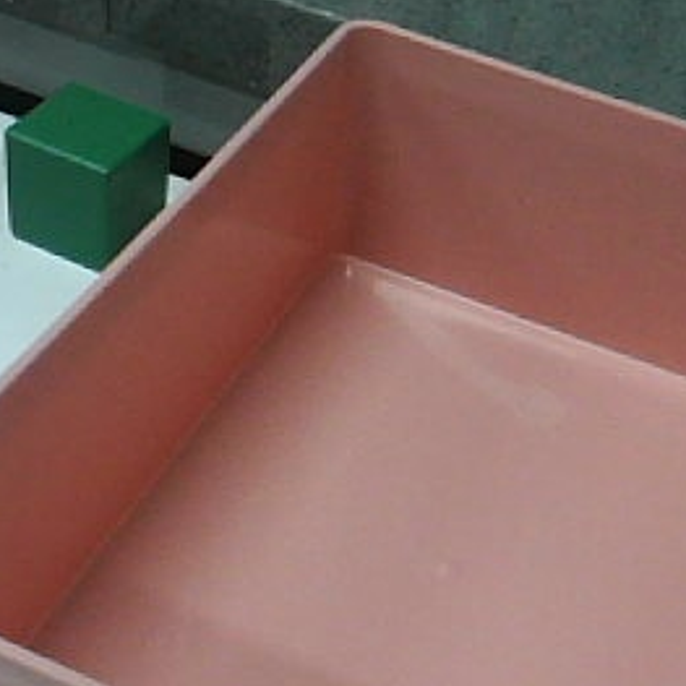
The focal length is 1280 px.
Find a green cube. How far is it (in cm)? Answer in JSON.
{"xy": [89, 152], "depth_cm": 50.2}
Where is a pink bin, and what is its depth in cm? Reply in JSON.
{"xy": [483, 465], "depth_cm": 47.7}
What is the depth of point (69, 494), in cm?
39.0
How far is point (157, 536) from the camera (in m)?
0.435
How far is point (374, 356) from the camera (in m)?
0.512
